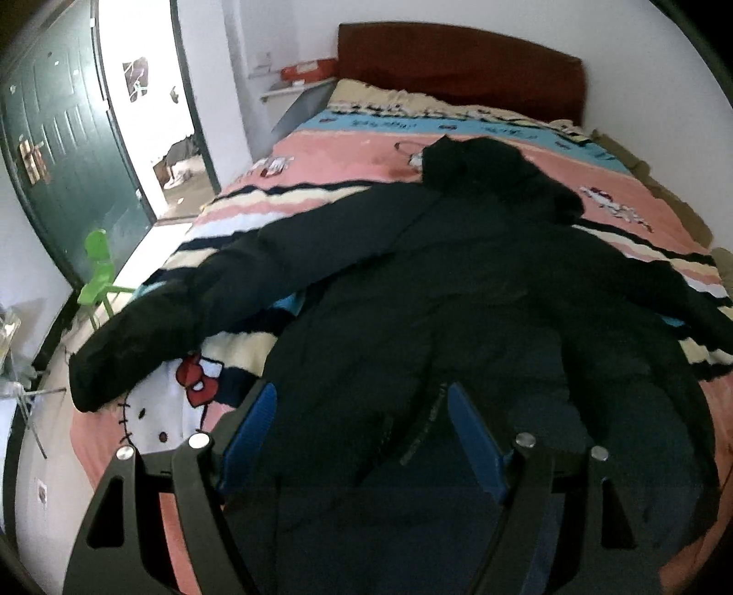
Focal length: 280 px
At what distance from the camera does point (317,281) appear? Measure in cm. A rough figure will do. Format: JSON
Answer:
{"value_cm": 31}
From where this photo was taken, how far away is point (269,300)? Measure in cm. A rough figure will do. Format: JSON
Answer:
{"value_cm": 30}
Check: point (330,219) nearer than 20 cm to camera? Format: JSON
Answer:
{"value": false}
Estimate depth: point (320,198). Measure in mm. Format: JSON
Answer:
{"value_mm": 492}
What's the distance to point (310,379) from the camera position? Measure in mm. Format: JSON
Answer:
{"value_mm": 217}
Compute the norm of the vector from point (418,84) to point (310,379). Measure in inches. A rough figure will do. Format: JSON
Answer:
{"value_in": 65}
